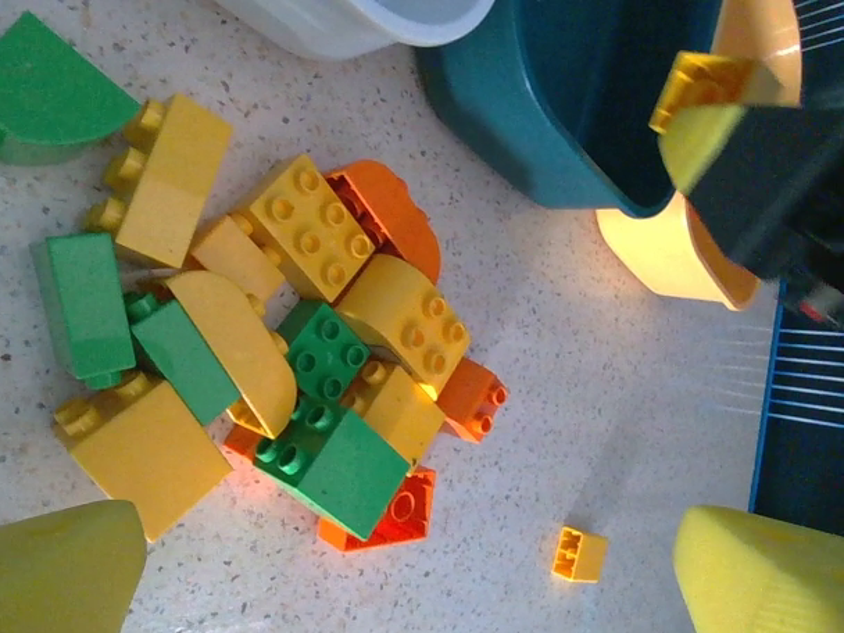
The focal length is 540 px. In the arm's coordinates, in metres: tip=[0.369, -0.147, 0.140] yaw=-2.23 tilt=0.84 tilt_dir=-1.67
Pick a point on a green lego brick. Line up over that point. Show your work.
Green lego brick: at (172, 347)
Going straight down, the gripper lands at: (191, 429)
Offset right in the picture ≈ -0.005 m
Offset up in the picture ≈ 0.026 m
Picture right, in the arm's axes = (cos(yaw), sin(yaw)) = (cos(-2.23), sin(-2.23)) = (-0.612, -0.790)
Picture up, in the arm's axes = (-sin(yaw), cos(yaw)) = (0.790, -0.612)
Move = offset right × picture right + offset up × picture up = -0.005 × (-0.612, -0.790) + 0.026 × (0.790, -0.612) = (0.024, -0.012) m
Target = tip + move = (0.369, -0.147) + (0.024, -0.012) = (0.393, -0.159) m
Distance to move = √(0.024² + (-0.012)²) = 0.027 m
Lined up before the move (within 0.02 m)? 0.027 ≥ 0.02, so no
